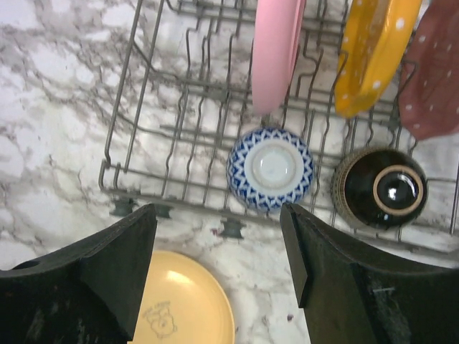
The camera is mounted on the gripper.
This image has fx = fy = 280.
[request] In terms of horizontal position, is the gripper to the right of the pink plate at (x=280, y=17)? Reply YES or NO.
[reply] NO
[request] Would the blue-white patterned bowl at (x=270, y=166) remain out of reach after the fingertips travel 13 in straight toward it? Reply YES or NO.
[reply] NO
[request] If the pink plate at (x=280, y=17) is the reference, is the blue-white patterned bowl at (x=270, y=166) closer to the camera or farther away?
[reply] farther
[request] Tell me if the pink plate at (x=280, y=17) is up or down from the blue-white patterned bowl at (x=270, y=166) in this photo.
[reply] up
